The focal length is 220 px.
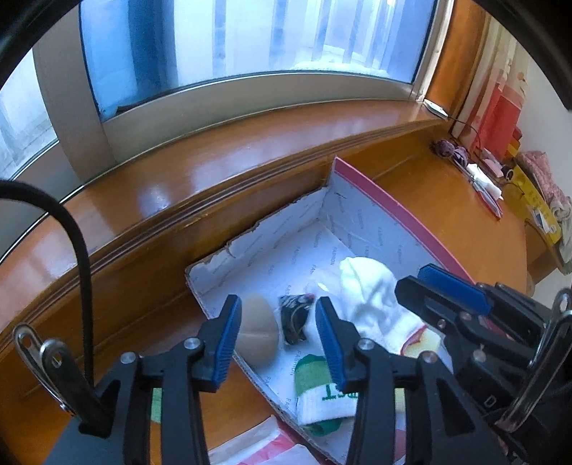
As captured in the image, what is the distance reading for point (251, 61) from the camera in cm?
18.6

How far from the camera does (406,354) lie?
14.6 cm

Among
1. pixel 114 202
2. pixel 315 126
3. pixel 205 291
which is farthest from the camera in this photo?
pixel 315 126

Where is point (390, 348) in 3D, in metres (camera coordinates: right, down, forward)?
(0.084, 0.090, 0.144)

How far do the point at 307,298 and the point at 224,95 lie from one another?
0.20 meters

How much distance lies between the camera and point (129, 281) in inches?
5.05

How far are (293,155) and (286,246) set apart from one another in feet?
0.31

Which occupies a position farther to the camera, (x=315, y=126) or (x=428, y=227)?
(x=428, y=227)

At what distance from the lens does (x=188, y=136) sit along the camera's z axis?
185 mm

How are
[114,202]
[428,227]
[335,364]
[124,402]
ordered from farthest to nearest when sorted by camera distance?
[428,227] → [114,202] → [335,364] → [124,402]

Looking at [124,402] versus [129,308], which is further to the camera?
[129,308]

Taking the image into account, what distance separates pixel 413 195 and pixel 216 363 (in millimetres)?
370

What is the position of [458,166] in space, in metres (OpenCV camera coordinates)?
(0.475, -0.188, 0.452)

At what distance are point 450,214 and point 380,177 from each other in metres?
0.15

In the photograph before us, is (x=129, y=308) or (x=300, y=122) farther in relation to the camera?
(x=300, y=122)

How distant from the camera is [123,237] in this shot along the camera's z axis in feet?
0.38

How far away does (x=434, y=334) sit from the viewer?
15.6 centimetres

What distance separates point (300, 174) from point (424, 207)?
252mm

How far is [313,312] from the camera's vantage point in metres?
0.15

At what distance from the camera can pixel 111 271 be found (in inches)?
4.37

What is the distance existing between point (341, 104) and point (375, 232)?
8.20 inches

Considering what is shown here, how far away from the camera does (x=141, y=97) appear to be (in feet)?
0.46

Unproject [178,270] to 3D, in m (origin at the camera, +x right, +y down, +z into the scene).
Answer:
(-0.086, 0.030, 0.161)
